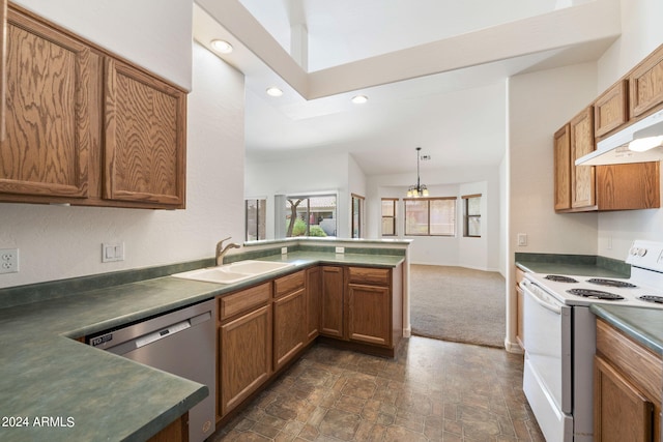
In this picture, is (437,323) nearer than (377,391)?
No

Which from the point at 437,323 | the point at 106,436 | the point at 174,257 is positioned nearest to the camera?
the point at 106,436

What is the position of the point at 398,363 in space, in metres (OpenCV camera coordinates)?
(0.61, 1.31, 2.47)

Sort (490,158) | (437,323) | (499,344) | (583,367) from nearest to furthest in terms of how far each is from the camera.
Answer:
(583,367), (499,344), (437,323), (490,158)

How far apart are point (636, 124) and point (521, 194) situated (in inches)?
62.4

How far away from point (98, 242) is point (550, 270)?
10.6 ft

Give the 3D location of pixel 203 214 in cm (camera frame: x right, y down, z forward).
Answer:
(-107, -5, 224)

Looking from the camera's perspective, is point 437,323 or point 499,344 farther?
point 437,323

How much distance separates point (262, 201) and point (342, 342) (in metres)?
5.09

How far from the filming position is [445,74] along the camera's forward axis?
255 cm

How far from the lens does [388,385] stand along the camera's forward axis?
2141 mm

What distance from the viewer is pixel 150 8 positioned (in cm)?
150

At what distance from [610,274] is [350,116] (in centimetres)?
385

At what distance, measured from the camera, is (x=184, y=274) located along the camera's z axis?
6.43 feet

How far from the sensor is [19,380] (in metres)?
0.69

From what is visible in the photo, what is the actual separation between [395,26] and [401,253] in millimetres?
2440

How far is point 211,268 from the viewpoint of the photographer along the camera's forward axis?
85.0 inches

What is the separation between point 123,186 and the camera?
1400 mm

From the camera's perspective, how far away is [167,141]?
5.29ft

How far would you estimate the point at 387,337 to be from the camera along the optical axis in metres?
2.51

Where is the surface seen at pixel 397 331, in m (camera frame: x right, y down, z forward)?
(0.67, 1.13, 2.75)

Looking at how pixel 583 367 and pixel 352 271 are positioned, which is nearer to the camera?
pixel 583 367

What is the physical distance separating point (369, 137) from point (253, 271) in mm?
4060
